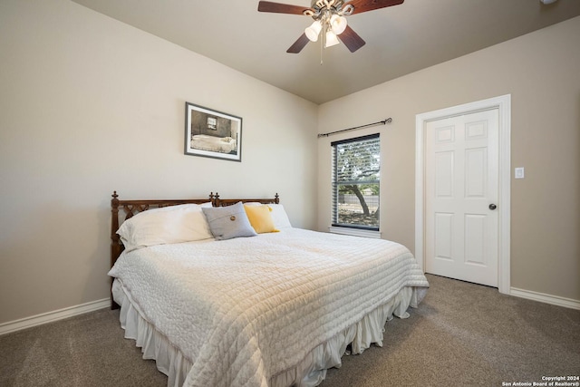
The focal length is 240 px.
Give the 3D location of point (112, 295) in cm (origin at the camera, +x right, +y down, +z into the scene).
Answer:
(-157, 90, 211)

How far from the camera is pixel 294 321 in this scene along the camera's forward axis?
43.9 inches

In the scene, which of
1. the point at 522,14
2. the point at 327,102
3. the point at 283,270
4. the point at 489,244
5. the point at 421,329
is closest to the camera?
the point at 283,270

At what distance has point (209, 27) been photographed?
236 cm

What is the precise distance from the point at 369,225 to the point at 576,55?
8.94ft

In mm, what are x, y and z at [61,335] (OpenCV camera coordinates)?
(-1677, 1043, 1746)

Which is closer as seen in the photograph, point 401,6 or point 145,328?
point 145,328

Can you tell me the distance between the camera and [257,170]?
11.2 feet

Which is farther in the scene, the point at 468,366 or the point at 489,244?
the point at 489,244

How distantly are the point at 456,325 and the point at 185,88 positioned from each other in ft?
11.3

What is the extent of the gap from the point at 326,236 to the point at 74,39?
2877 mm

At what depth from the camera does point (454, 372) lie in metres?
1.40

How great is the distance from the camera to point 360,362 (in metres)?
1.49

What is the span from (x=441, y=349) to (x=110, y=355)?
2.18 metres

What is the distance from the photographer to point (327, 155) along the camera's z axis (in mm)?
4168

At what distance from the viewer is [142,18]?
2.25m

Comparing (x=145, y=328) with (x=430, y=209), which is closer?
(x=145, y=328)

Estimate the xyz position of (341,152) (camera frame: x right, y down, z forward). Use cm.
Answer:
(88, -70, 409)

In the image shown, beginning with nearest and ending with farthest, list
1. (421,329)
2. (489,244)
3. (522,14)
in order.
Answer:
(421,329), (522,14), (489,244)

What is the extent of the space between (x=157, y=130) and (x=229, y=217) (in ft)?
3.99

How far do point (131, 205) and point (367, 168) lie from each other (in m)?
3.12

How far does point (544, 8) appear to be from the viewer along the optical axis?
6.89ft

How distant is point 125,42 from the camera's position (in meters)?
2.31
